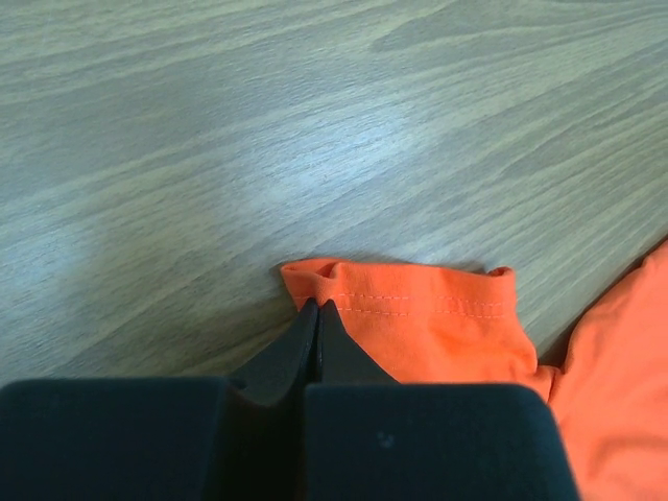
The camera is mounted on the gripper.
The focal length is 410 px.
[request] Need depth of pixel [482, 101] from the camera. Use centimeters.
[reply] About 19.0 cm.
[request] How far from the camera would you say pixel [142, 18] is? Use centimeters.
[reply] Looks like 12.6 cm.
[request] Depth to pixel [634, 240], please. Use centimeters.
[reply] I'd estimate 25.6 cm.
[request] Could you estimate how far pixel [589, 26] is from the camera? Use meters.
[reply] Roughly 0.216 m.
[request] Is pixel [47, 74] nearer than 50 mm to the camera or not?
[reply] No
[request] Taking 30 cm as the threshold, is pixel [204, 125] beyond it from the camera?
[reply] No
